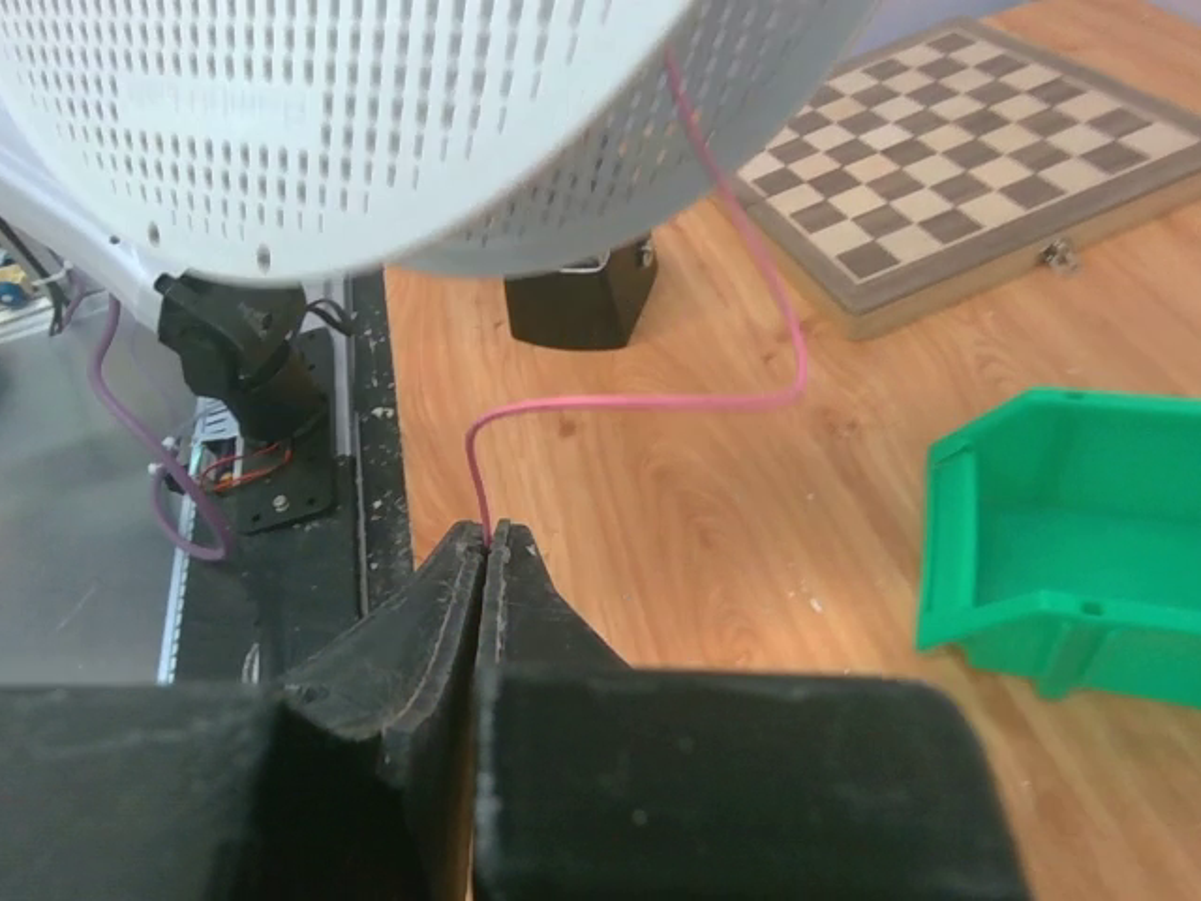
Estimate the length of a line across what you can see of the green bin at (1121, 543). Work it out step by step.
Physical span ~ 12.8 cm
Opposite edges: (1116, 691), (1136, 397)
Apparent span = sqrt((1136 - 1116)**2 + (691 - 397)**2) = 295 px
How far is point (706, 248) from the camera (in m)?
0.629
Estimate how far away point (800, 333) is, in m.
0.545
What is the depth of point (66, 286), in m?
0.812
